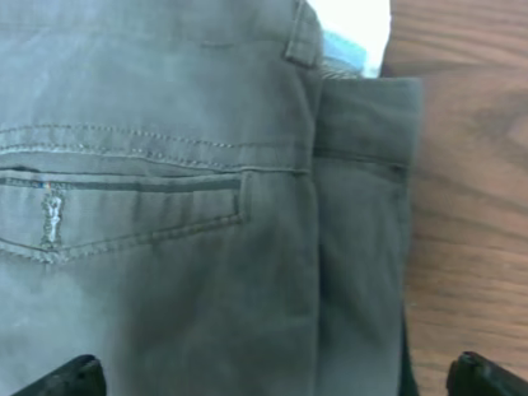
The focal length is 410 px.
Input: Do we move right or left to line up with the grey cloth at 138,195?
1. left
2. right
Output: 1.
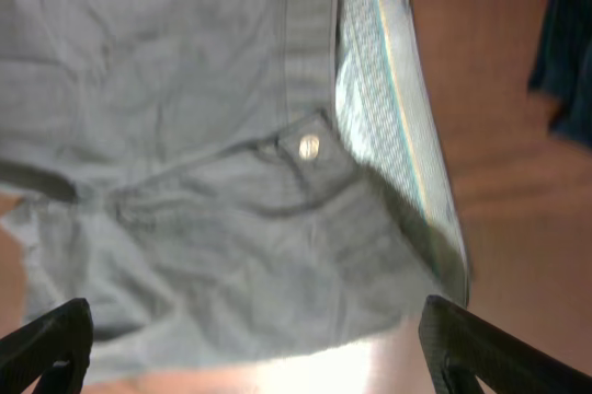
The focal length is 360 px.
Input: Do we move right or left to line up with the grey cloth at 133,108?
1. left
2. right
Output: 1.
